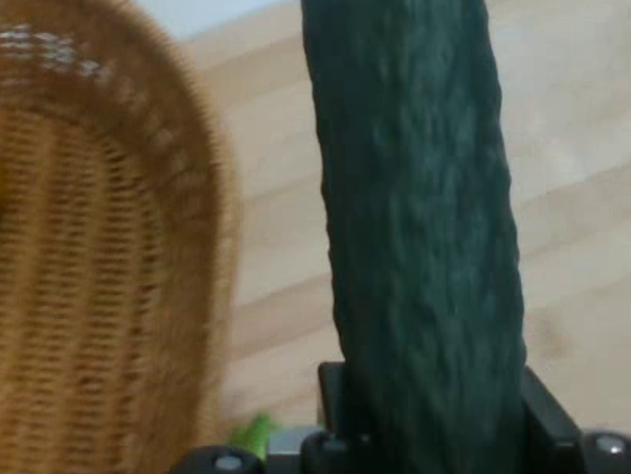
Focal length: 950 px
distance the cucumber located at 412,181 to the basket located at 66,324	32.3 cm
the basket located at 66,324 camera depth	43.5 cm
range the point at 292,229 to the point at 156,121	8.1 cm
